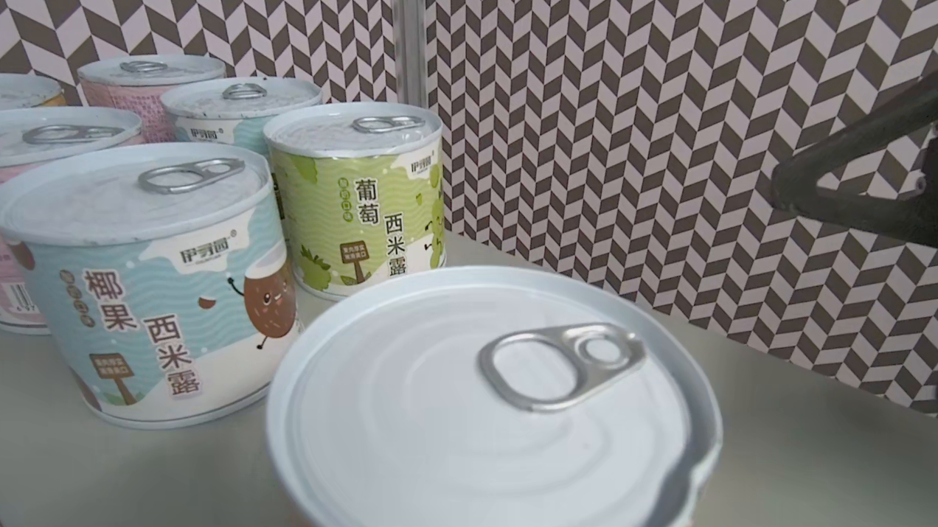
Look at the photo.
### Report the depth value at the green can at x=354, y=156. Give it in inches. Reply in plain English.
7.4 inches, roughly.

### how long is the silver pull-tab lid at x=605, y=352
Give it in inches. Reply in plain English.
Maybe 1.2 inches.

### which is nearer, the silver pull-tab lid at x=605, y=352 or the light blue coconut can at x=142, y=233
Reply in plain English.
The silver pull-tab lid is closest.

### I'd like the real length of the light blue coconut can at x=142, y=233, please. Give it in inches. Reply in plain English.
Approximately 3.9 inches.

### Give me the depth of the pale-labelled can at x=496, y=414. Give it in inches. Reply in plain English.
It's 3.3 inches away.

